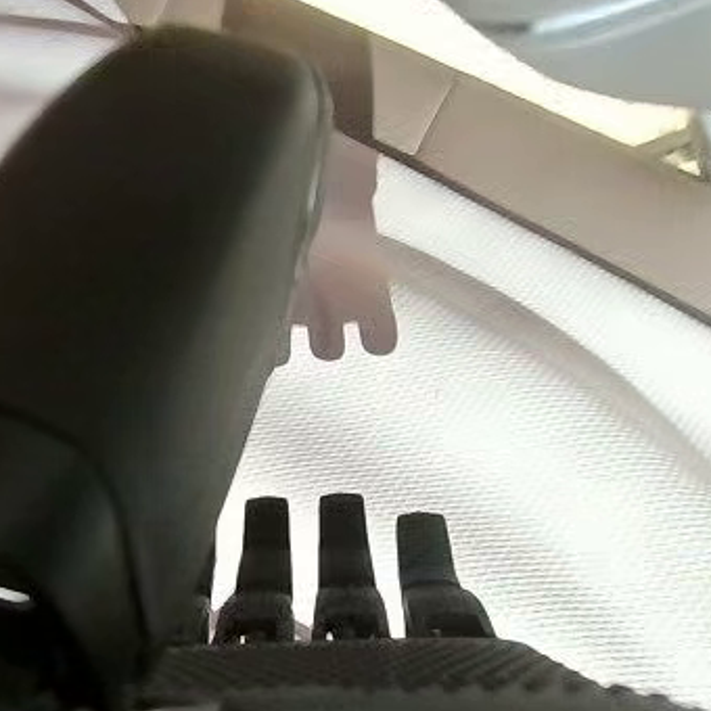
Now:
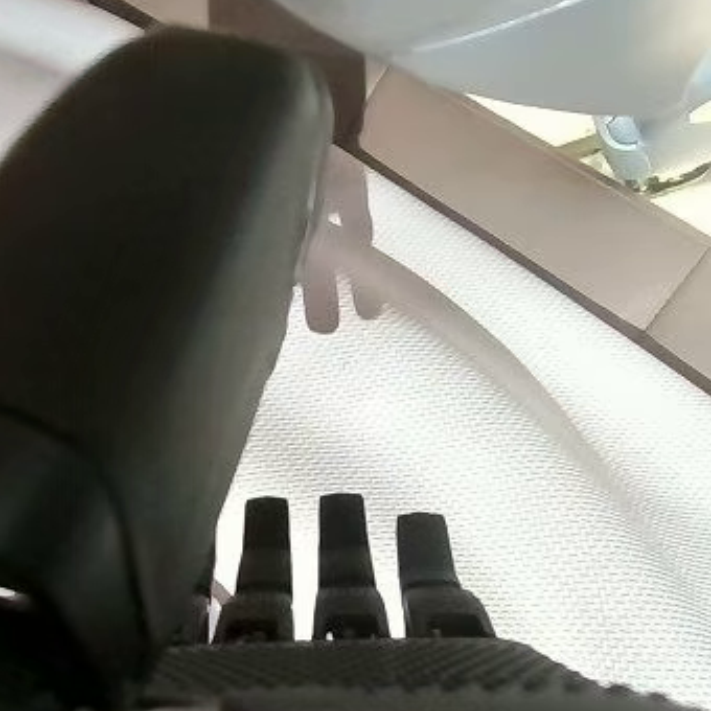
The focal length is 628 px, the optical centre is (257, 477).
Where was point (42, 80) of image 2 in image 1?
hidden
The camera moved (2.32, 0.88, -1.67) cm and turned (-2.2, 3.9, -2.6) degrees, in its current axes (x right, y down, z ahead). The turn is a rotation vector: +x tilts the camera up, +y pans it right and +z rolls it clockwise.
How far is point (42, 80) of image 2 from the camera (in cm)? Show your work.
In image 1: hidden, so can't triangulate
Depth ≈ 37.4 cm
